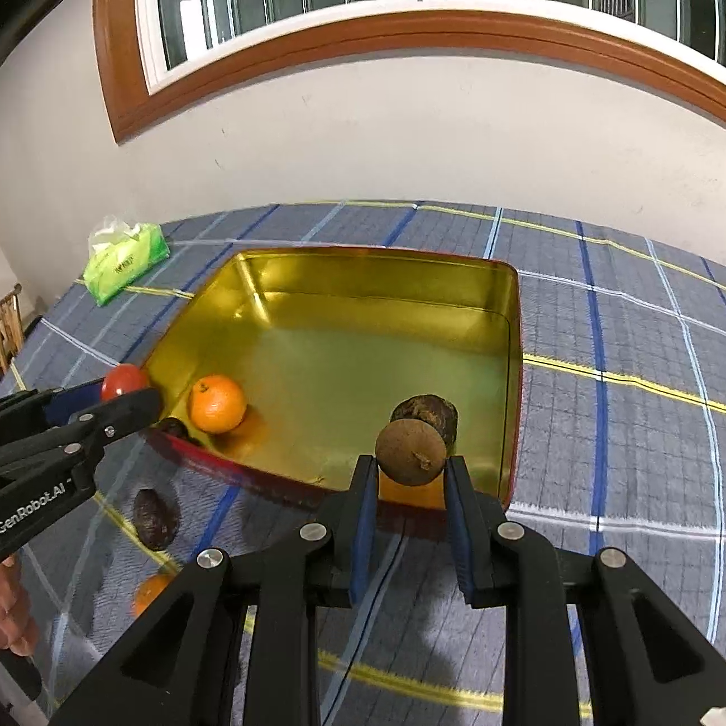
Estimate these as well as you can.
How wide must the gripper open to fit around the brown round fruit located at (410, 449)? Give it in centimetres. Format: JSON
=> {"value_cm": 2.4}
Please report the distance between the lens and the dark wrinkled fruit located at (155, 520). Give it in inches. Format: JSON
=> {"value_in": 5.7}
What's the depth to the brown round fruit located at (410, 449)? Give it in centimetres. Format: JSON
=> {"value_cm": 11.3}
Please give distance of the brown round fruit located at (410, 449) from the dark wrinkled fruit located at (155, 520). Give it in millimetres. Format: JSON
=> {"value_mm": 160}
